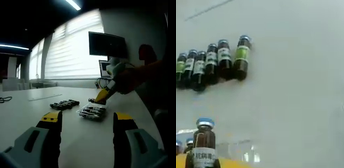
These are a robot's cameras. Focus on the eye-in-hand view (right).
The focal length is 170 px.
Determine the distance from the surface at <322, 63> to the medicine bottle near <204, 151>. In millimetres, please. A rough figure will do. It comes to 148 mm.
Taking 80 mm as the threshold, is the medicine bottle near <204, 151> beyond it from the camera? Yes
Looking at this photo, is the surface at <247, 35> or the surface at <315, 143> farther from where the picture was taken? The surface at <247, 35> is the farther one.
Say the depth of the surface at <216, 28>. In millimetres, please. A rough figure will do. 307 mm from the camera.
Is the surface at <250, 35> less than 600 mm from the camera? Yes
Tell me how far it is between the surface at <247, 35> and the surface at <218, 21>. In millimetres, please. A rough figure will do. It comes to 128 mm.
hey which is further back, the surface at <266, 128> or the surface at <218, 21> the surface at <218, 21>
What's the spatial distance between the surface at <250, 35> and the surface at <315, 143>, in millimetres? A rough figure will do. ~187 mm
